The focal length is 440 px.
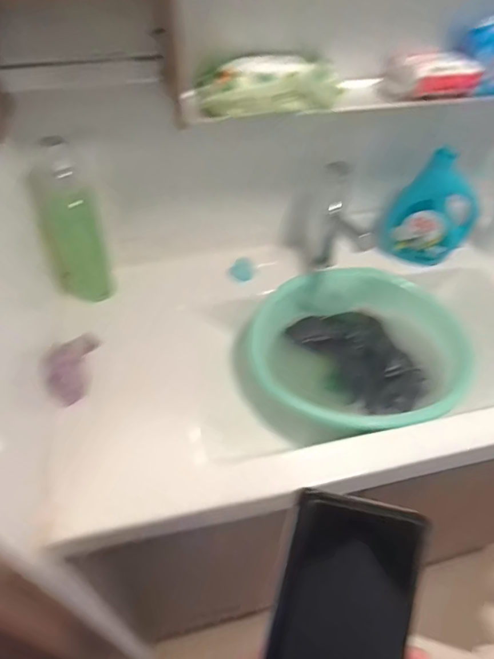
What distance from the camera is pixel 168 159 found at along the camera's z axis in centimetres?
74.5

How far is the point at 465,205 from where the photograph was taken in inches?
32.70

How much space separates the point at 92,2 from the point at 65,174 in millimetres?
226

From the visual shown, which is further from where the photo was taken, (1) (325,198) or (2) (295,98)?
(1) (325,198)

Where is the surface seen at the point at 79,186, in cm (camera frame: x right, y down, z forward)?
(-26.4, -22.5, 68.7)

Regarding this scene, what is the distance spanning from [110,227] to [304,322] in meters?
0.402

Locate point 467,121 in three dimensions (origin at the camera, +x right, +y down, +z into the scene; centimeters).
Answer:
(41.6, -39.3, 82.5)

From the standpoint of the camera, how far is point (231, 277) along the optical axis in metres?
0.879

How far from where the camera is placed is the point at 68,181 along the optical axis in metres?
0.673

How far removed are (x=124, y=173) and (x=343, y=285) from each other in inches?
17.62

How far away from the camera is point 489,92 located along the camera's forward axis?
695 mm

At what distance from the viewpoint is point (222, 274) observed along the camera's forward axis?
0.877 m

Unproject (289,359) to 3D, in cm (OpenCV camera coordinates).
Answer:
(8.6, 6.0, 87.7)

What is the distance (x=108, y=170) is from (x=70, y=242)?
5.26 inches

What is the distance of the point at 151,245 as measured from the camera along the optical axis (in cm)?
81.0

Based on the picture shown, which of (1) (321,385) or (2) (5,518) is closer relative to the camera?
(2) (5,518)

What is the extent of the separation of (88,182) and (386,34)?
57.7 cm

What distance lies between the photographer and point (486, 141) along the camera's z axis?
83.7cm

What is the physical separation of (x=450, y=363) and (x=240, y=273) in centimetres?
42.0

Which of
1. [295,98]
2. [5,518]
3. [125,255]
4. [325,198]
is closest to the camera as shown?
[5,518]

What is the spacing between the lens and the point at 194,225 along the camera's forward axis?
2.724 ft

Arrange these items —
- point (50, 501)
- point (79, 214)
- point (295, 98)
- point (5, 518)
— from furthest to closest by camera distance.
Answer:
point (79, 214) → point (295, 98) → point (50, 501) → point (5, 518)

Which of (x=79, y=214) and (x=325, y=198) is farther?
(x=325, y=198)
